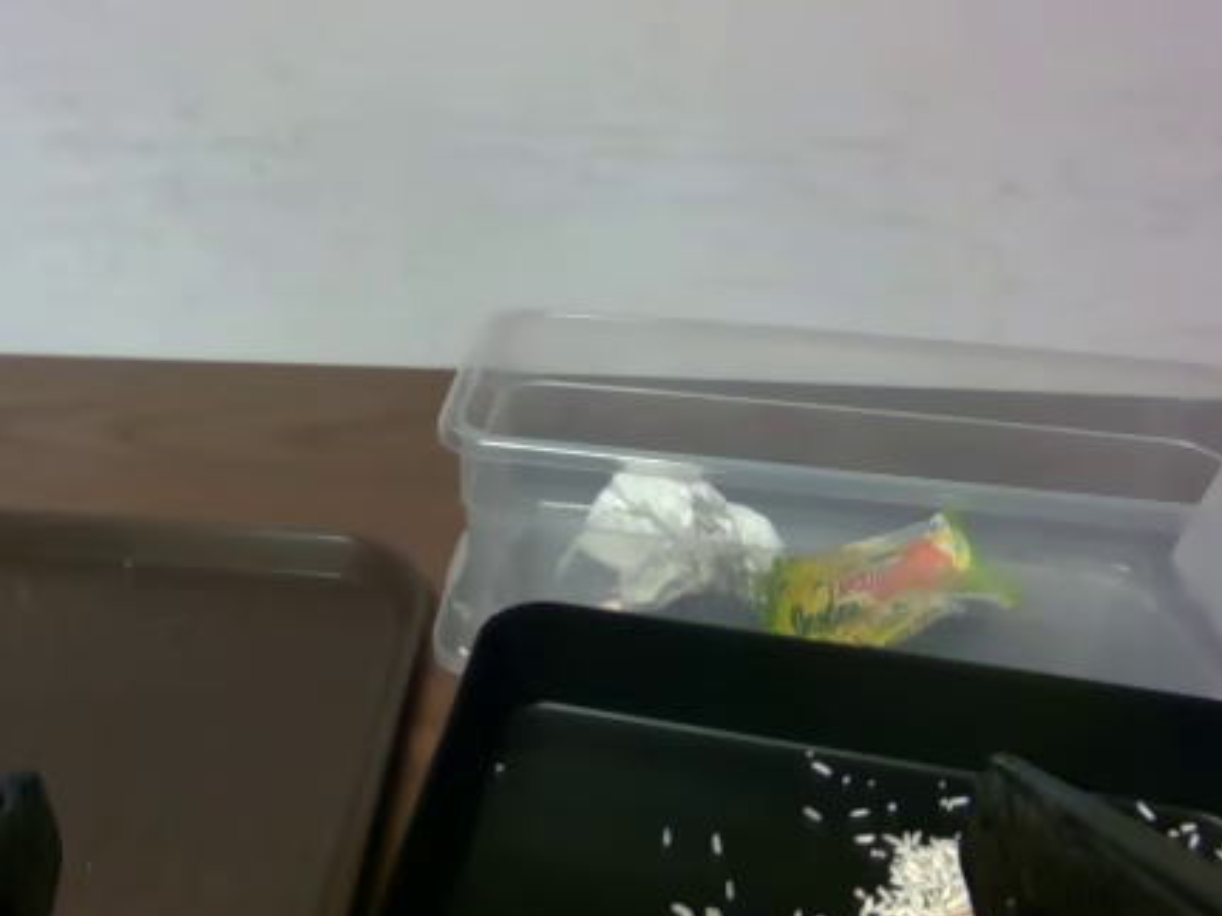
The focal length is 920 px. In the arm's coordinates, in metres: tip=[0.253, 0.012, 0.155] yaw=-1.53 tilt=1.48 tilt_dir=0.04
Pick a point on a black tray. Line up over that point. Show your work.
Black tray: at (642, 724)
Spot straight below the gripper: below the image
Gap right in the image ≈ 0.054 m
Gap up in the image ≈ 0.190 m
Image right, in the arm's axes = (cos(yaw), sin(yaw)) = (cos(-1.53), sin(-1.53)) = (0.041, -0.999)
Image up, in the arm's axes = (-sin(yaw), cos(yaw)) = (0.999, 0.041)
Move = gap right · image right + gap up · image up = 0.054 · (0.041, -0.999) + 0.190 · (0.999, 0.041) = (0.192, -0.046) m
New position = tip + move = (0.253, 0.012) + (0.192, -0.046) = (0.445, -0.034) m
Length of the move = √(0.192² + (-0.046)²) = 0.197 m
Lined up before the move (within 0.02 m)? 0.197 ≥ 0.02, so no
